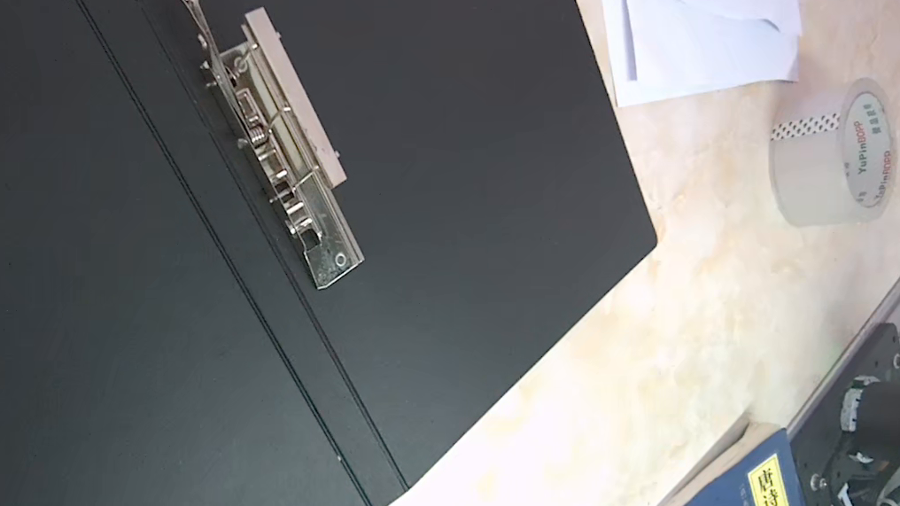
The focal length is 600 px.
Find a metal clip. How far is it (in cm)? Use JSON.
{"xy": [257, 87], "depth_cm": 23.7}
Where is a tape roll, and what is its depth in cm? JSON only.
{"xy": [830, 142], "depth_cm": 42.5}
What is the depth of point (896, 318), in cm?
57.1
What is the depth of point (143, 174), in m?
0.235
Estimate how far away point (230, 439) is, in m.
0.255
